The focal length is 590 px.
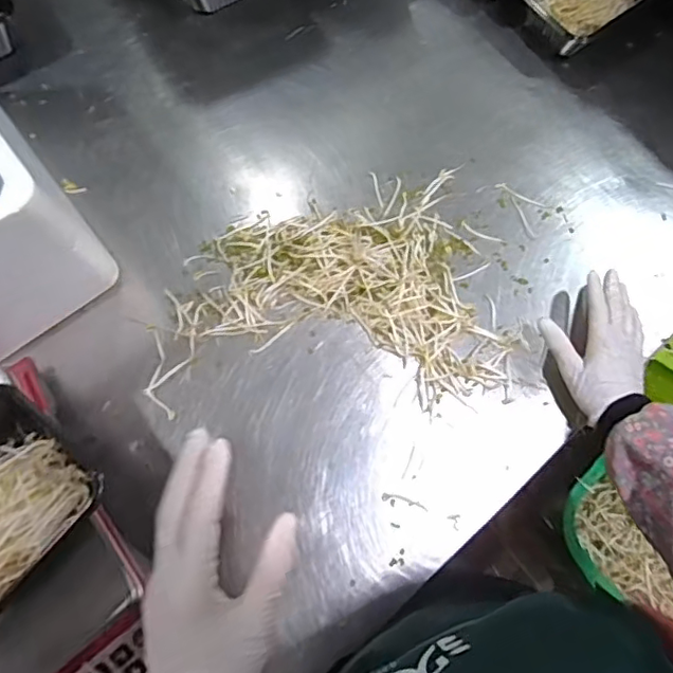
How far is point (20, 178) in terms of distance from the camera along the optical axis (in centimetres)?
46.4

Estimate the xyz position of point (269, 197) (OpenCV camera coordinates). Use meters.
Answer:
(-0.076, -0.165, 0.674)

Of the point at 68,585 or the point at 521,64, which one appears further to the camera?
the point at 521,64

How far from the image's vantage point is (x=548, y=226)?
0.67m

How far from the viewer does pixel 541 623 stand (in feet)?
1.15

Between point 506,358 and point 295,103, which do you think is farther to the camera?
point 295,103

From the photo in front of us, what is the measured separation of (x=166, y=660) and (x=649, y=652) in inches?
10.07

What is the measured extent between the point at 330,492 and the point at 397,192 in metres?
0.33

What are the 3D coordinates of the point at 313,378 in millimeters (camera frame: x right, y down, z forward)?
(-20, 37, 630)

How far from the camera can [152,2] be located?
74.3 cm

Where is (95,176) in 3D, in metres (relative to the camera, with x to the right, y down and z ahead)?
(-0.272, -0.189, 0.681)

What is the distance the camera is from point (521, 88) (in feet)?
2.34

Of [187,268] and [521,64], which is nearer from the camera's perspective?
[187,268]

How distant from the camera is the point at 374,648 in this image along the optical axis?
51.3 centimetres

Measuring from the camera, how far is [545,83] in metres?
0.72

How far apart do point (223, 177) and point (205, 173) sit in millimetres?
22

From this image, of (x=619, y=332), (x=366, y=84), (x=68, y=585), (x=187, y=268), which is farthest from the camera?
(x=366, y=84)

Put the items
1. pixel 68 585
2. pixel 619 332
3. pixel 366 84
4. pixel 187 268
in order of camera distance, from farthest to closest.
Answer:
1. pixel 366 84
2. pixel 187 268
3. pixel 619 332
4. pixel 68 585

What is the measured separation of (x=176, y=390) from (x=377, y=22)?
0.53 m

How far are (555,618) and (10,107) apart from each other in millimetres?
747

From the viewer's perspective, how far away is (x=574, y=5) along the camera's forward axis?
0.67 m

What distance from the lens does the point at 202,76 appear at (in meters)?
0.71

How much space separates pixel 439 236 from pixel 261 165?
22.7 centimetres
